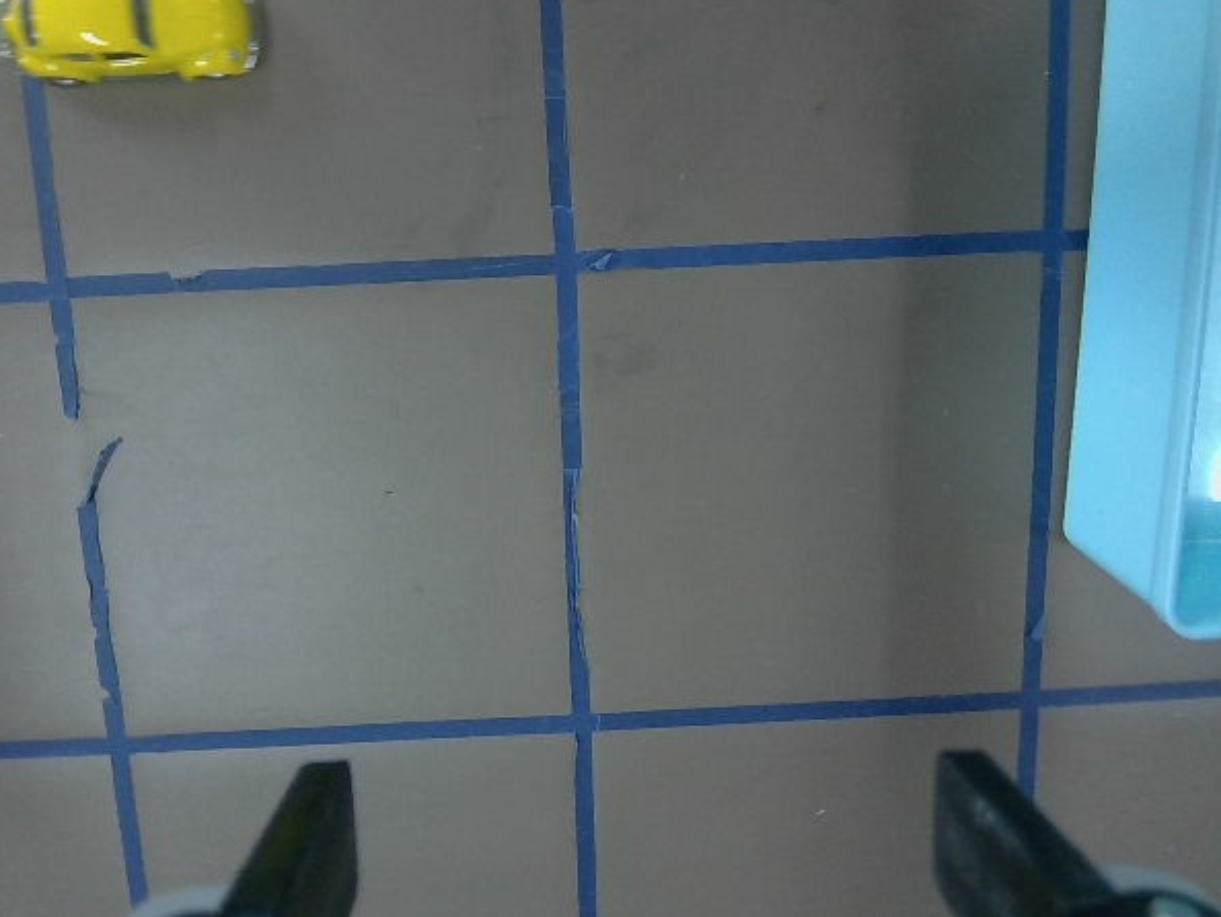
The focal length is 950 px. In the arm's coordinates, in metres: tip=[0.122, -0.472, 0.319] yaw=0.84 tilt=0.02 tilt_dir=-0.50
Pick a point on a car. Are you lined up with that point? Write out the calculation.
Car: at (72, 25)
Where the gripper would land: (590, 472)
Gap right in the picture ≈ -0.225 m
Gap up in the picture ≈ 0.207 m
Picture right, in the arm's axes = (cos(yaw), sin(yaw)) = (cos(0.84), sin(0.84)) = (0.667, 0.745)
Picture up, in the arm's axes = (-sin(yaw), cos(yaw)) = (-0.745, 0.667)
Move = gap right × picture right + gap up × picture up = -0.225 × (0.667, 0.745) + 0.207 × (-0.745, 0.667) = (-0.304, -0.030) m
New position = tip + move = (0.122, -0.472) + (-0.304, -0.030) = (-0.182, -0.502) m
Distance to move = √((-0.304)² + (-0.030)²) = 0.305 m
Lined up (within 0.02 m)? 0.305 ≥ 0.02, so no
